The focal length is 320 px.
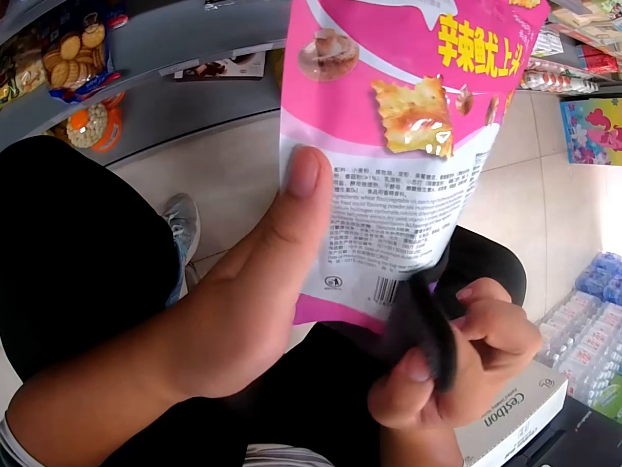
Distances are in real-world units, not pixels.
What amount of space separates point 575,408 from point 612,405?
29.3 centimetres

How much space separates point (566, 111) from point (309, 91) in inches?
63.11

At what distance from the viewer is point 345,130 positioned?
4.06 inches

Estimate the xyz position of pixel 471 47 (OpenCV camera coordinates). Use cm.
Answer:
(5.8, -7.5, 9.5)

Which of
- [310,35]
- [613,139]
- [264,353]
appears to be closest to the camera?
[310,35]

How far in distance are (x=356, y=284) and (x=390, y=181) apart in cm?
5.6

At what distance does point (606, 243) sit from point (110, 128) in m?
2.557

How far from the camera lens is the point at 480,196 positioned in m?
0.935

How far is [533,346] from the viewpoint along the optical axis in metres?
0.125

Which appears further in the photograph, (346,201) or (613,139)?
(613,139)

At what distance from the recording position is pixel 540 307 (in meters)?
1.189

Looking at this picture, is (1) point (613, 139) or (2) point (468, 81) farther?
(1) point (613, 139)

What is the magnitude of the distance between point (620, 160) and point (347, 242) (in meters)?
1.509

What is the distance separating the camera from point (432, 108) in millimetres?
99

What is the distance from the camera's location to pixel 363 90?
94mm

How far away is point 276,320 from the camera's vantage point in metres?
0.108

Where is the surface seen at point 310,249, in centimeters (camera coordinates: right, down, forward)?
(0.0, 0.5, 10.4)

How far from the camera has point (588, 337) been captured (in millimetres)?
944

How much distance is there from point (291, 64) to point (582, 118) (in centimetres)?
157.2

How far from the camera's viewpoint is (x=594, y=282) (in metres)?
1.209

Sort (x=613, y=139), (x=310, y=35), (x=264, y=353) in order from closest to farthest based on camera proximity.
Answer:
(x=310, y=35) → (x=264, y=353) → (x=613, y=139)

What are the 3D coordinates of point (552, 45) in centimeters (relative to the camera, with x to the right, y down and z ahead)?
(52.4, -45.9, 46.9)

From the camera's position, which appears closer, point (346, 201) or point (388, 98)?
point (388, 98)
